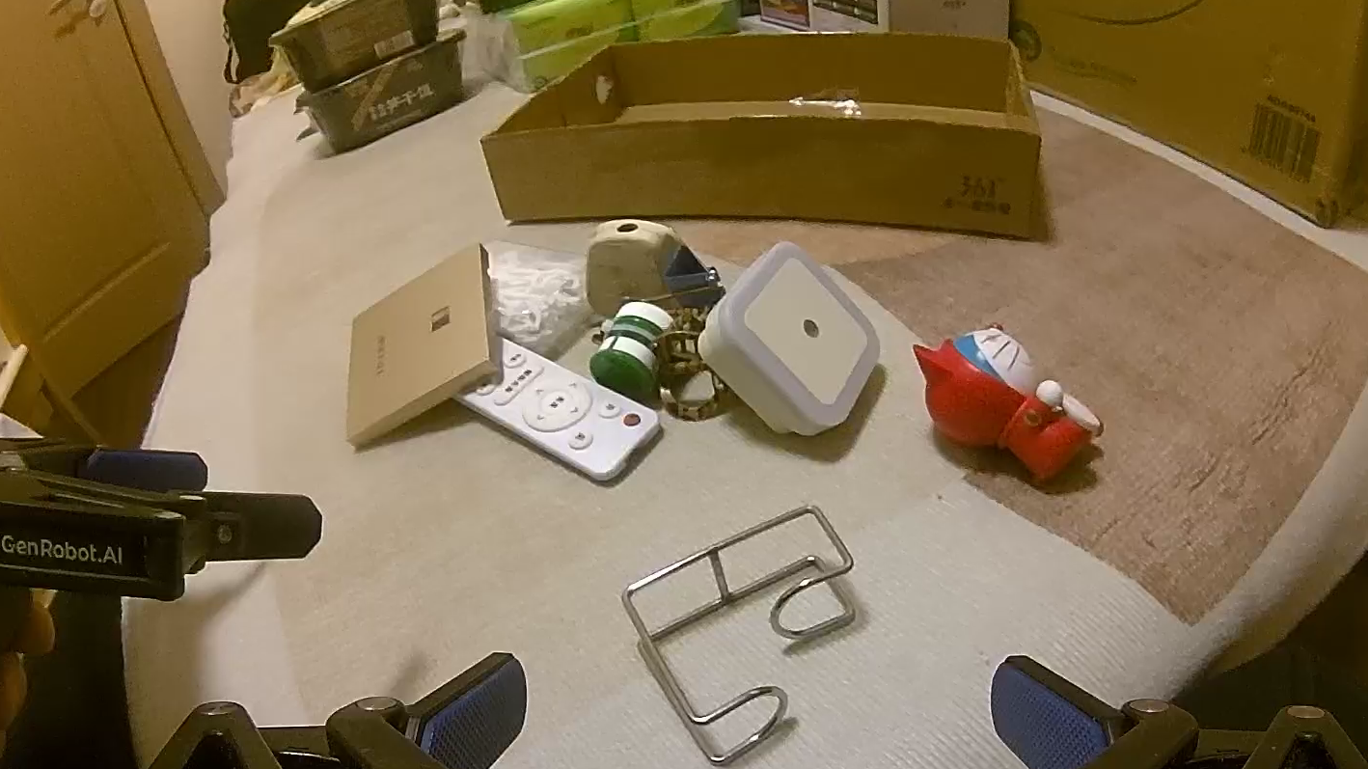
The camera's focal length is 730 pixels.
Q1. Estimate the white case at 789,341's real width, not how big it looks in the image.
1: 6.6cm 2: 4.5cm
A1. 1: 6.6cm

Q2. When you look at this picture and think about how far things are from the camera, which would you say is nearer, the large cardboard box at 821,127 or the white case at 789,341?
1: the white case 2: the large cardboard box
A2. 1: the white case

